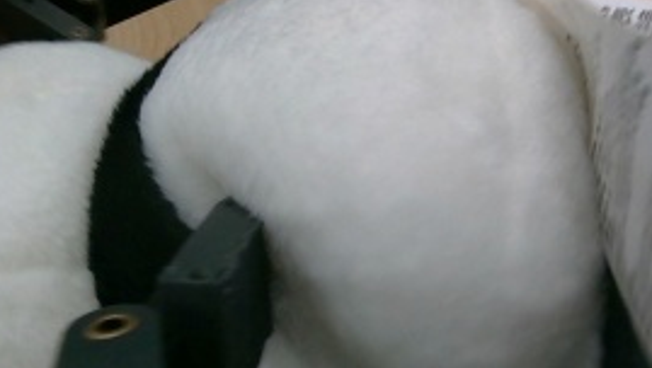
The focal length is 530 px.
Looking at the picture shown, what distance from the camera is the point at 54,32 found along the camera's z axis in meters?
0.197

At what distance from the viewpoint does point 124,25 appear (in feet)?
1.533

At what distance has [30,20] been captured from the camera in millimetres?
198

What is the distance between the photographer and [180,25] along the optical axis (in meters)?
0.438

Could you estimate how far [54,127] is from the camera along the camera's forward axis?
4.26 inches

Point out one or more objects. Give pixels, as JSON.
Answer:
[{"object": "white fur", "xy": [379, 173]}]
